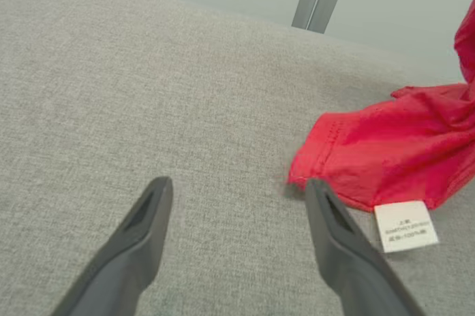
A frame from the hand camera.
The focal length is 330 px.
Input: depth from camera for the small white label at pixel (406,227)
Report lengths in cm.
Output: 17.7 cm
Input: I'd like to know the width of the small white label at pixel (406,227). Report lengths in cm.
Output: 2.7 cm
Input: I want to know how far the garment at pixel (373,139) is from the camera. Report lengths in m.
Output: 0.206 m
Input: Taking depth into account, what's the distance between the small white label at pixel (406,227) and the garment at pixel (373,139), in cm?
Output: 5.8 cm
